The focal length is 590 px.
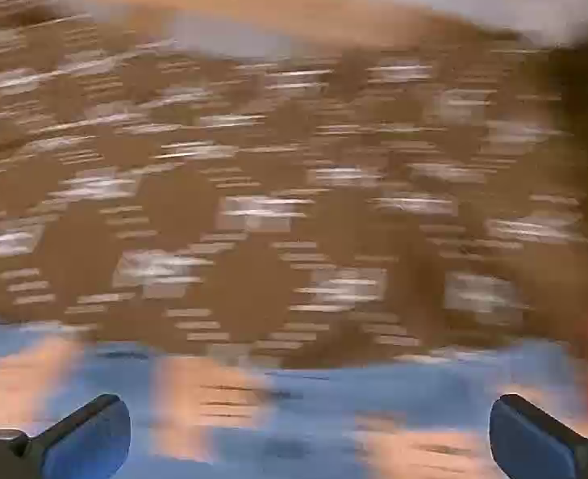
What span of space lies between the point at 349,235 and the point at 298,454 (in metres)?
0.141

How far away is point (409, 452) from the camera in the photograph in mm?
208

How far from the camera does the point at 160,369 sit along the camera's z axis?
25.8 cm

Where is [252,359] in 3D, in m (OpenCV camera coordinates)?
(-0.020, 0.056, 0.279)

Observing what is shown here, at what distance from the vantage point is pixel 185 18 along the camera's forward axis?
56.4 cm

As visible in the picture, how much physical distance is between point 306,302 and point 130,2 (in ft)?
1.345

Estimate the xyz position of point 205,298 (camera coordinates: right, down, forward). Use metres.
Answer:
(-0.045, 0.030, 0.304)

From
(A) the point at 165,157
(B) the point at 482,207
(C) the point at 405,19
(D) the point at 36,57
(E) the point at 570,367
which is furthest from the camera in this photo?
(C) the point at 405,19

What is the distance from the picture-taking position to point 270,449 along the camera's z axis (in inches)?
8.65

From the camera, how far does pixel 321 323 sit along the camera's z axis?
29.2 centimetres

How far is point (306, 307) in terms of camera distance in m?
0.300

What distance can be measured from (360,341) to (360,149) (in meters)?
0.158

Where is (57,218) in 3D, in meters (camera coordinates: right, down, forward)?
(-0.133, -0.012, 0.320)

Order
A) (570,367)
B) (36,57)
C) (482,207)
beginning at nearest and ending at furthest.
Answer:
(570,367), (482,207), (36,57)

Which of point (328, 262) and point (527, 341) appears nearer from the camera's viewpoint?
point (527, 341)

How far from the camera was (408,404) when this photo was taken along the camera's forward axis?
23.4cm

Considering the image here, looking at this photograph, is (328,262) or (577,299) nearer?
(577,299)

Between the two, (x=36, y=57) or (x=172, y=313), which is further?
(x=36, y=57)

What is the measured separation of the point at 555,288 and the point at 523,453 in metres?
0.142

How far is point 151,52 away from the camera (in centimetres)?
53.7

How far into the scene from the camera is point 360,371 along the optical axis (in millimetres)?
269

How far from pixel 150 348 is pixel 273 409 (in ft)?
0.231

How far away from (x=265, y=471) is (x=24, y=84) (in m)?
0.408
